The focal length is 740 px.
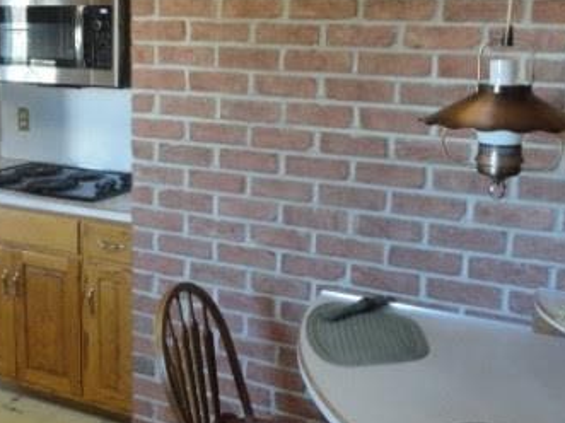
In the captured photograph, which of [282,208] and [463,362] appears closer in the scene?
[463,362]

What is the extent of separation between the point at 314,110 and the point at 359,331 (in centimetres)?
63

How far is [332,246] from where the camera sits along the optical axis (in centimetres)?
214

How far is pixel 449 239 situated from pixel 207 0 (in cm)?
96

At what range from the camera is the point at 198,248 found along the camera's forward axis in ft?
7.57

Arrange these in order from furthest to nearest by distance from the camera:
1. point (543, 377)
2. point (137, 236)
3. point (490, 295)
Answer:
point (137, 236) → point (490, 295) → point (543, 377)

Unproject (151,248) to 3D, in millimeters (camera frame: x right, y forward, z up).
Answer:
(-424, 2381, -117)

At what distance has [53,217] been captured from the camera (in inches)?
104

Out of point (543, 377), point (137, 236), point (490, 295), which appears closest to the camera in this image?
point (543, 377)

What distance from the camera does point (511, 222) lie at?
1950mm

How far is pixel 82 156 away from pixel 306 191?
144 cm

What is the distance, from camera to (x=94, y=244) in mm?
2593

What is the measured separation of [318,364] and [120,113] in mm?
1795

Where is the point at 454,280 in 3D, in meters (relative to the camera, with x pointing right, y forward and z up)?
(0.45, 2.02, -0.18)

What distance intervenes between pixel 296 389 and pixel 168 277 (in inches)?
20.7

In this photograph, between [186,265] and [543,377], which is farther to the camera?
[186,265]

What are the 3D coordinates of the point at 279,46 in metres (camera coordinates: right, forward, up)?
(-0.01, 2.08, 0.47)

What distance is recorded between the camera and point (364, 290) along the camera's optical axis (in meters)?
2.12

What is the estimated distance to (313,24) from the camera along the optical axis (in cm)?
203

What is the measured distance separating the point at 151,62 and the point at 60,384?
1.31 metres

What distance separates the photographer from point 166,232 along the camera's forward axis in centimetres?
235

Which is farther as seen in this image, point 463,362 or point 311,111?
point 311,111

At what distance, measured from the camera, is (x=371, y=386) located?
60.9 inches
